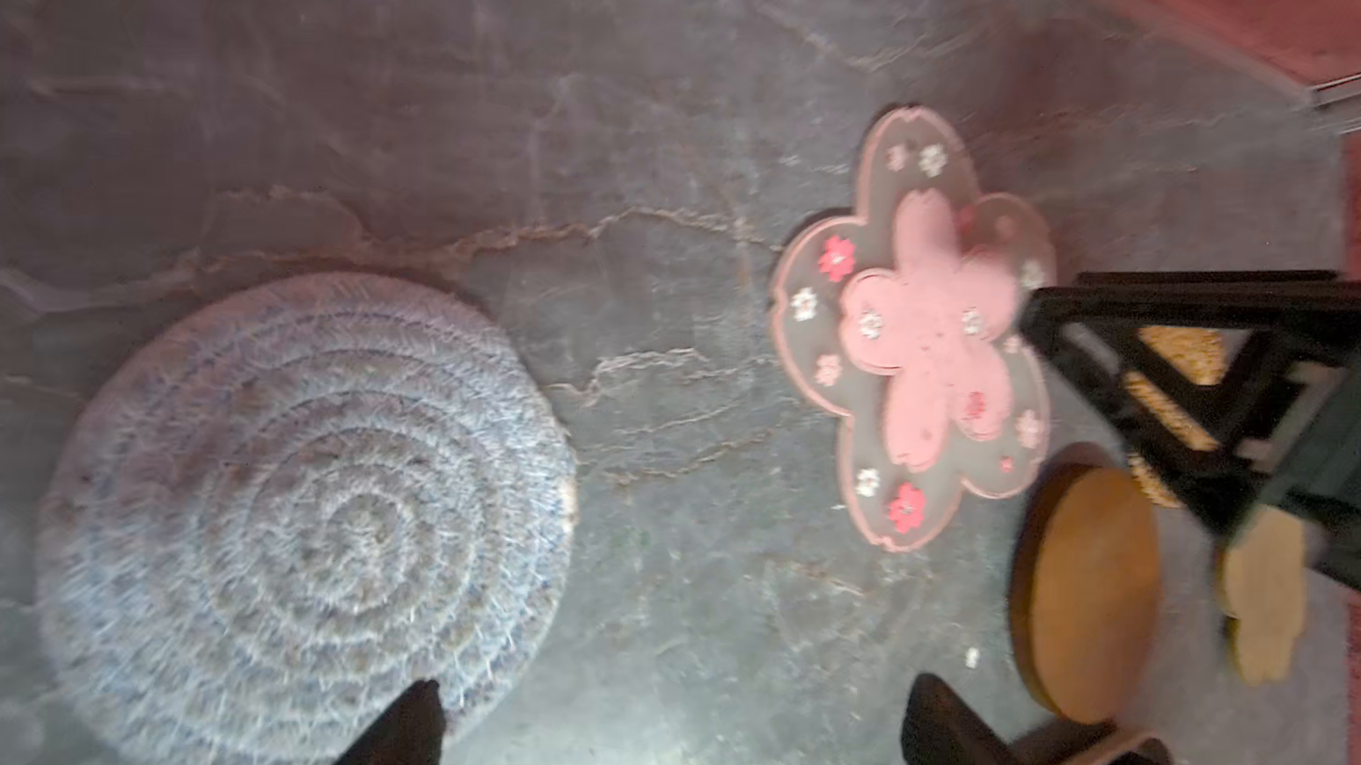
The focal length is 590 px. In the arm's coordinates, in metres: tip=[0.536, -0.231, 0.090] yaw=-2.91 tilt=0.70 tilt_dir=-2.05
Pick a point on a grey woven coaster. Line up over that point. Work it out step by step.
Grey woven coaster: at (301, 535)
Going straight down, the gripper lands at: (548, 590)
Gap right in the picture ~ -0.055 m
Gap up in the picture ~ 0.019 m
Picture right, in the arm's axes = (cos(yaw), sin(yaw)) = (cos(-2.91), sin(-2.91)) = (-0.973, -0.230)
Picture up, in the arm's axes = (-sin(yaw), cos(yaw)) = (0.230, -0.973)
Move = gap right * picture right + gap up * picture up = -0.055 * (-0.973, -0.230) + 0.019 * (0.230, -0.973) = (0.058, -0.006) m
Target = tip + move = (0.536, -0.231) + (0.058, -0.006) = (0.594, -0.237) m
Distance to move = sqrt(0.058**2 + (-0.006)**2) = 0.058 m
Already lined up (within 0.02 m)? 0.058 >= 0.02, so no
